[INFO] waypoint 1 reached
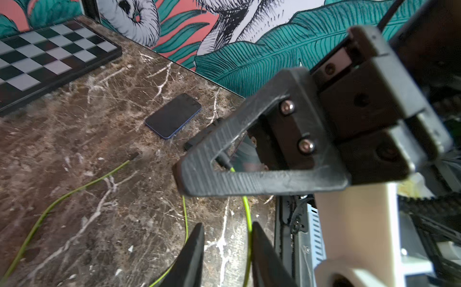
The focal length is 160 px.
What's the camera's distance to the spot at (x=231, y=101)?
53.5 cm
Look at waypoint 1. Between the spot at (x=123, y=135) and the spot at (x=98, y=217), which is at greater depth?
the spot at (x=123, y=135)
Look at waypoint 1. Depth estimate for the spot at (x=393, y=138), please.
6.1 cm
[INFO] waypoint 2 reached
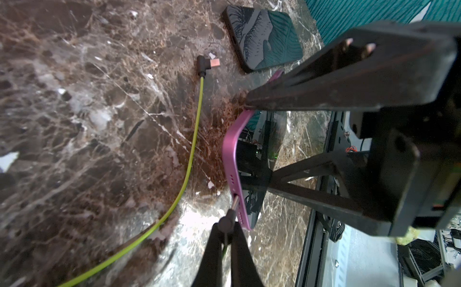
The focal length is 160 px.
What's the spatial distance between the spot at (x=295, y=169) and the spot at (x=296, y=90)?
8.6 cm
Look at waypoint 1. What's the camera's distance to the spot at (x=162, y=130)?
38.2 cm
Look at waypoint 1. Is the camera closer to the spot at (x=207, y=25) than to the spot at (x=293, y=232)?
no
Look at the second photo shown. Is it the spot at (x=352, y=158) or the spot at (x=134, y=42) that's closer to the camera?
the spot at (x=134, y=42)
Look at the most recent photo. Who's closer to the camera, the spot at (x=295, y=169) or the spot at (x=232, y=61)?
the spot at (x=295, y=169)
